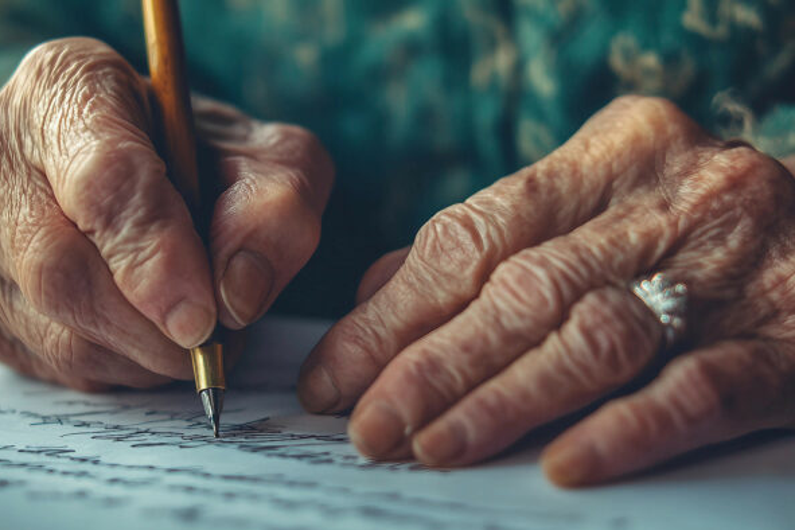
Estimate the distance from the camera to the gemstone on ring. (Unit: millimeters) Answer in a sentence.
It's roughly 228 mm from the lens.
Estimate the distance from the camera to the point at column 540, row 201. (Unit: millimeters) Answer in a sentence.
It's roughly 242 mm from the lens.
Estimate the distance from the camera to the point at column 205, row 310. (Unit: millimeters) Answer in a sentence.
It's roughly 226 mm from the lens.
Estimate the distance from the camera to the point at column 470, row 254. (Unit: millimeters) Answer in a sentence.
It's roughly 239 mm from the lens.
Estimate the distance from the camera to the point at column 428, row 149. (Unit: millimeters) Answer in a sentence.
It's roughly 310 mm from the lens.
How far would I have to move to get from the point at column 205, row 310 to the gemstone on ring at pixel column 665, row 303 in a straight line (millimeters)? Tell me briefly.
approx 88 mm
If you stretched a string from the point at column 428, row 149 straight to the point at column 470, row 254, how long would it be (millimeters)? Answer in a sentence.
That's roughly 77 mm.
